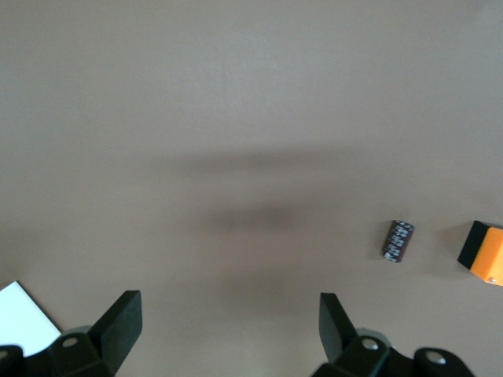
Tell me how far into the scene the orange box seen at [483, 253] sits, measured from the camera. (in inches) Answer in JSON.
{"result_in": 18.0}
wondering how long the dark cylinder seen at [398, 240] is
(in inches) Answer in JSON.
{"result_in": 2.6}
